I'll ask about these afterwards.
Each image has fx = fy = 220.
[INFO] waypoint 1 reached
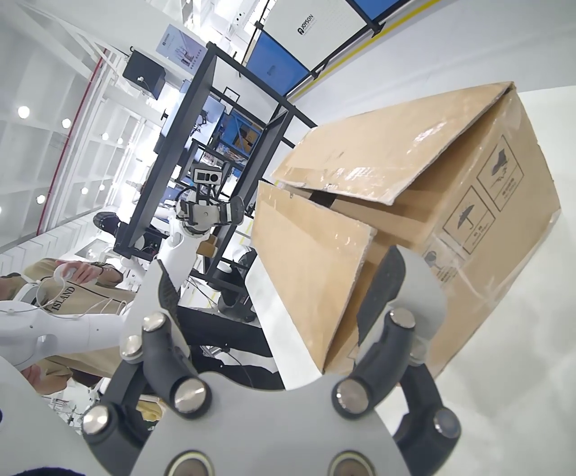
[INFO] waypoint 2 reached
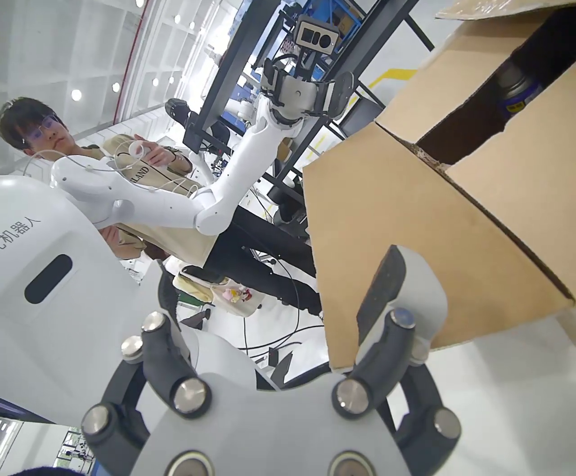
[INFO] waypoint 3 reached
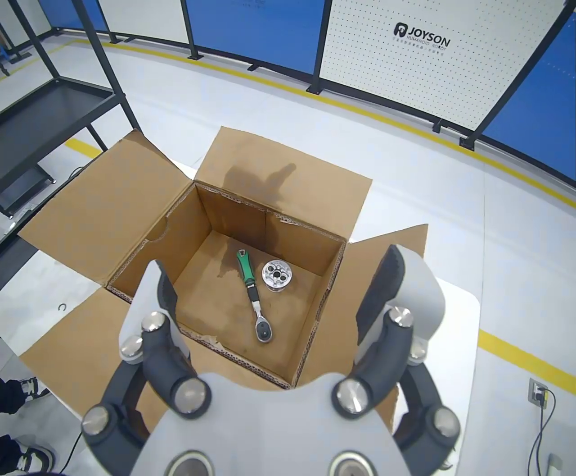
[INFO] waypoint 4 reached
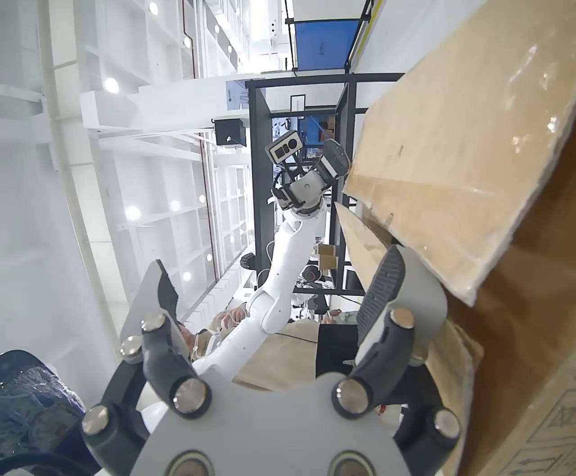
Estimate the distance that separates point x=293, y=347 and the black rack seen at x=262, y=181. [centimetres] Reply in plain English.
Looks like 72.3 cm.

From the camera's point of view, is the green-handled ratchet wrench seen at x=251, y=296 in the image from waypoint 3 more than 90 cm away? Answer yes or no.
no

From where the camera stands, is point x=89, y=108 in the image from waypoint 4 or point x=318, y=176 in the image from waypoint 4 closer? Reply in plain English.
Point x=318, y=176 in the image from waypoint 4 is closer.

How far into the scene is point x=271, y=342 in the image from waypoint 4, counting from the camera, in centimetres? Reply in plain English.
Roughly 99.1 cm.

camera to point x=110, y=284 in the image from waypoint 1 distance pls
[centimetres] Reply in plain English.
Estimated at 91.4 cm.

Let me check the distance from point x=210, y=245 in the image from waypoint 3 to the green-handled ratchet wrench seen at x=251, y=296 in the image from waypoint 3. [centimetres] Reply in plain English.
15.9 cm

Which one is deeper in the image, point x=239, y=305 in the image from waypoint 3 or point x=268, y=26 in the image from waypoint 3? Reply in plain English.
Point x=268, y=26 in the image from waypoint 3.

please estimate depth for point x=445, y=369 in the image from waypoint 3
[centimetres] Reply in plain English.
40.2 cm or so.

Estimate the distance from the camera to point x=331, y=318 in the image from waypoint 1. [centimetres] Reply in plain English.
About 15.9 cm.

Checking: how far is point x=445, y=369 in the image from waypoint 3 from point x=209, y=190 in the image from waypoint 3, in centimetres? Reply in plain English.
Close to 56.5 cm.

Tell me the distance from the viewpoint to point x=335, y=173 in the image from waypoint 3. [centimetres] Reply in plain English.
37.9 cm or so.

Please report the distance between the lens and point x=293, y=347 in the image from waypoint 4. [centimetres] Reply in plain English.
Maybe 96.3 cm.

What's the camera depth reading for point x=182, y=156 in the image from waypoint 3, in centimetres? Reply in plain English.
Roughly 153.9 cm from the viewpoint.

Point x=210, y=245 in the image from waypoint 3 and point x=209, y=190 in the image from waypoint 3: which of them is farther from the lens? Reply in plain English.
I think point x=210, y=245 in the image from waypoint 3.

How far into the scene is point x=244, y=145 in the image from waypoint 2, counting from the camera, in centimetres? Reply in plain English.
Close to 47.7 cm.

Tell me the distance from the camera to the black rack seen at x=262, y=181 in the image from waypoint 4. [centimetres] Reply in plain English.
84.5 cm from the camera.

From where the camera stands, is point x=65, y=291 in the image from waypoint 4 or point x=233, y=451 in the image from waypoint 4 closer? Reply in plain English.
Pretty sure it's point x=233, y=451 in the image from waypoint 4.

